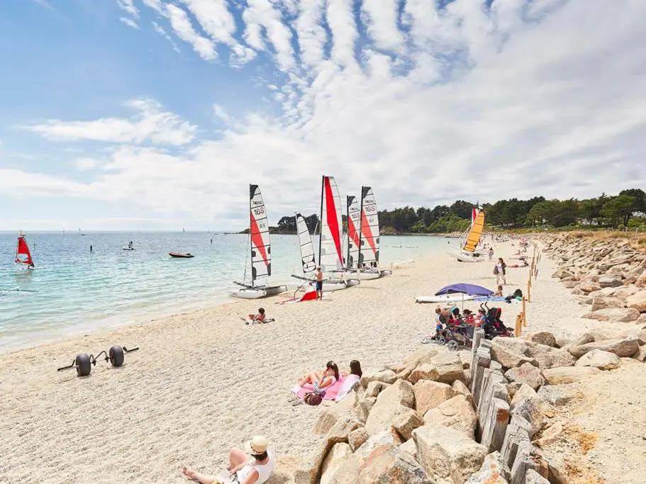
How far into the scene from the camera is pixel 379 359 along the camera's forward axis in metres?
10.1

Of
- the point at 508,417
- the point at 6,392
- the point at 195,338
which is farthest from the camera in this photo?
the point at 195,338

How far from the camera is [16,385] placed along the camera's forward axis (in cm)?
1033

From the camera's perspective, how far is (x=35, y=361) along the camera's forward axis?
1260 centimetres

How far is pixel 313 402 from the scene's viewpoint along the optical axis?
302 inches

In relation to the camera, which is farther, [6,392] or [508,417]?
[6,392]

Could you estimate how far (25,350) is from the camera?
14.4m

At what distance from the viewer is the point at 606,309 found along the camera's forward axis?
1238 cm

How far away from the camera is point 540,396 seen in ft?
16.1

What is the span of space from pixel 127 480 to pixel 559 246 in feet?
199

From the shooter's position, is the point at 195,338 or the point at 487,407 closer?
the point at 487,407

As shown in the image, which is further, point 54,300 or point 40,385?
point 54,300

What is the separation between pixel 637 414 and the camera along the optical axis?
4.28 m

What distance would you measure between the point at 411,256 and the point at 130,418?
64.0 metres

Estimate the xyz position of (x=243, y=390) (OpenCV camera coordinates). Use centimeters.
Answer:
(-187, 350, 873)

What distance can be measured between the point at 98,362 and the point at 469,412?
11.7m

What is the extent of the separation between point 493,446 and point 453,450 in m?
0.65

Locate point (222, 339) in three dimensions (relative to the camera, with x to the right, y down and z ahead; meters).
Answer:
(-3.79, 3.66, 13.99)

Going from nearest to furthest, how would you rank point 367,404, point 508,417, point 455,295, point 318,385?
1. point 508,417
2. point 367,404
3. point 318,385
4. point 455,295

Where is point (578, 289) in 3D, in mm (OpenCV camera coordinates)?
(12374, 2303, 18016)

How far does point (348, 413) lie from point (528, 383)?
9.29 feet

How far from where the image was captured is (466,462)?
3.55m

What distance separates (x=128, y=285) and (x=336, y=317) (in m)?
24.2
